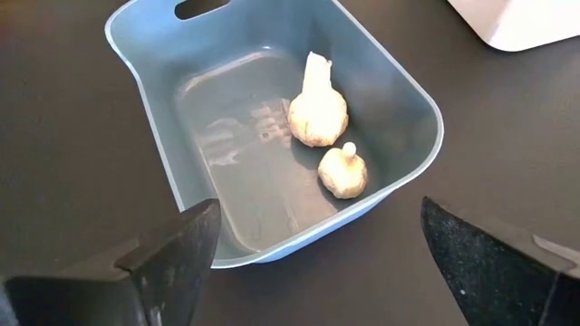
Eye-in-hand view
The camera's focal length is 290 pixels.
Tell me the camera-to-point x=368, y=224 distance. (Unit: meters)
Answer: 0.203 metres
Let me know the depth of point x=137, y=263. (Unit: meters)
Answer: 0.060 metres
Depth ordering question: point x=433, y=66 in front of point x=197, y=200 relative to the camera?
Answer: no
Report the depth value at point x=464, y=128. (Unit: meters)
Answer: 0.233 metres
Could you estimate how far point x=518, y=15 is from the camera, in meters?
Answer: 0.236 metres
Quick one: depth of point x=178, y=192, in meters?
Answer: 0.161 metres
